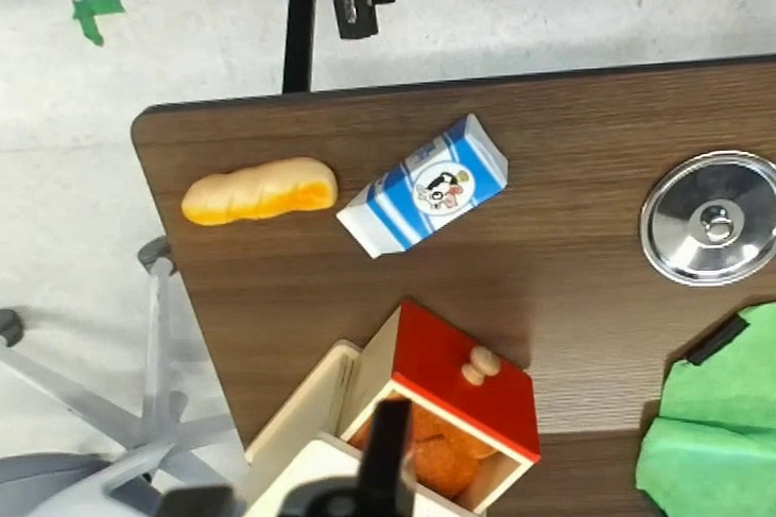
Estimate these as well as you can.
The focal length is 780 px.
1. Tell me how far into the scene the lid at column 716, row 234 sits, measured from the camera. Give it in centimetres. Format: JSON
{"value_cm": 51.2}
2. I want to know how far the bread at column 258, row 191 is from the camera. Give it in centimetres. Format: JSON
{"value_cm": 48.6}
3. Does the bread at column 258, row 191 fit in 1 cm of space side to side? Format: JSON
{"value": false}
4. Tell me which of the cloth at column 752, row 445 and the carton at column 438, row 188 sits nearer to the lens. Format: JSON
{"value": "carton"}
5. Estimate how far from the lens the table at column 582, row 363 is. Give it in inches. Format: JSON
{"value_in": 22.9}
